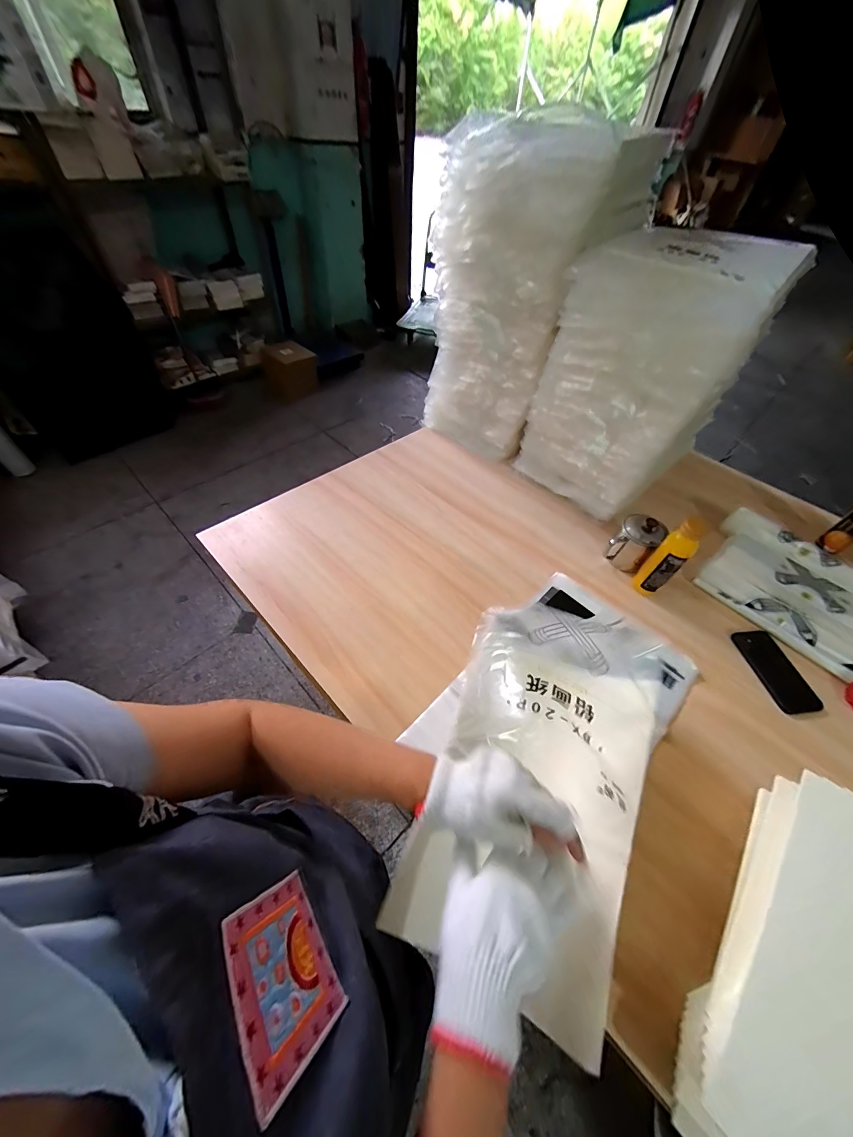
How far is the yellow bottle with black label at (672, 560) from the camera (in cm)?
69.0
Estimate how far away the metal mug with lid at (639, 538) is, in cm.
76.7
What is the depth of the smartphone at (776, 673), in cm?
66.3
